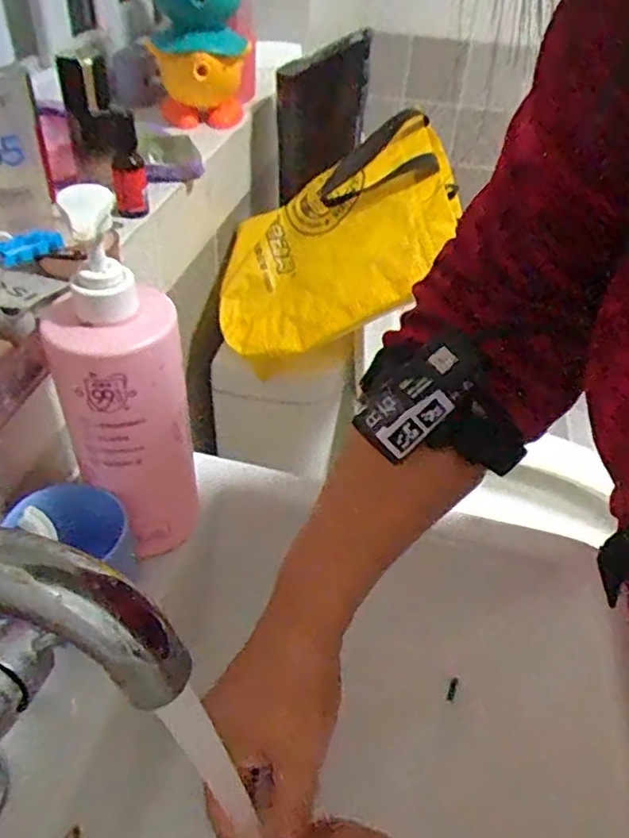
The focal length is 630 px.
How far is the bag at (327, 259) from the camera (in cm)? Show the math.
Edge pixels: (223, 335), (453, 172)
Real size ~ 30.1 cm
Size in the image = sqrt((453 - 223)**2 + (335 - 172)**2) = 282 px
Distance = focal length * real size / size in the image = 630 * 30.1 / 282 = 67.2 cm
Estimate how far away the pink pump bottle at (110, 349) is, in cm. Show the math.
Edge pixels: (67, 186), (170, 552)
Real size ~ 24.7 cm
Size in the image = sqrt((170 - 67)**2 + (552 - 186)**2) = 380 px
Distance = focal length * real size / size in the image = 630 * 24.7 / 380 = 41.0 cm
